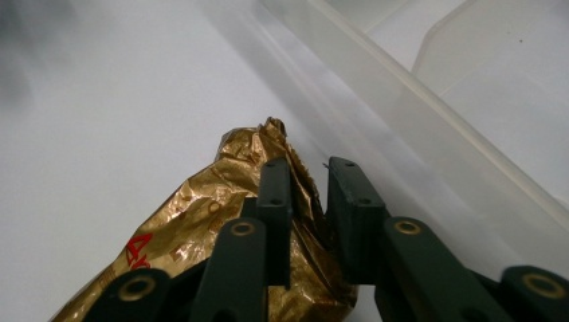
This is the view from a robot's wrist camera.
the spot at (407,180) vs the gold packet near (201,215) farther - the spot at (407,180)
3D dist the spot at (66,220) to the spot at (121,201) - 35mm
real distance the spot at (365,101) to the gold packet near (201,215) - 91mm
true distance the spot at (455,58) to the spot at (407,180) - 65mm
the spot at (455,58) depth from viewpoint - 137mm
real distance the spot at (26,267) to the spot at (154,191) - 83mm
